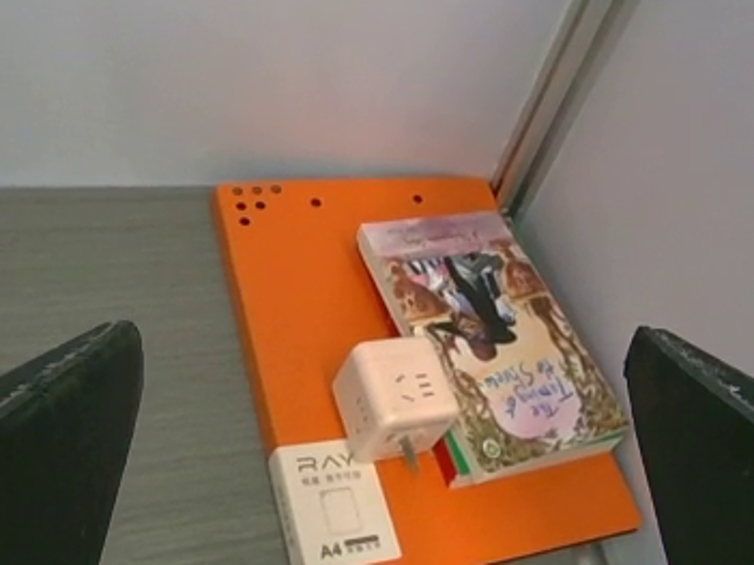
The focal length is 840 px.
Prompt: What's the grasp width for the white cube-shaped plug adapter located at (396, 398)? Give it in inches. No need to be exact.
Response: 3 in

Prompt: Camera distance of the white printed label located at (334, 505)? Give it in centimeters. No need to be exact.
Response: 50 cm

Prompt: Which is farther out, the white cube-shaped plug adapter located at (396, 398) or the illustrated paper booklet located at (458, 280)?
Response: The illustrated paper booklet

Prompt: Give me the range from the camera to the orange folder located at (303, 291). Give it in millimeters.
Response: 595 mm

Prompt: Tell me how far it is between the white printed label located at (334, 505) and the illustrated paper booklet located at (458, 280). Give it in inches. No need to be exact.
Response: 7 in

